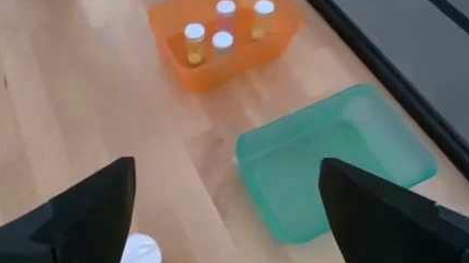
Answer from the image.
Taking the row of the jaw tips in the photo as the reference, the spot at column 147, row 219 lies below it.
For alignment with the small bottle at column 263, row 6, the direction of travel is right.
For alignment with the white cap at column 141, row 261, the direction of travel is left.
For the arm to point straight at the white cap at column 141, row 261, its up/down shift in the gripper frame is 7.4 in down.
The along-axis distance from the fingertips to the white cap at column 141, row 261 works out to 6.7 in.
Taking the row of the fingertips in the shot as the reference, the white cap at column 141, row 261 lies below it.
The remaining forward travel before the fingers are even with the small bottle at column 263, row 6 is 17.0 in.
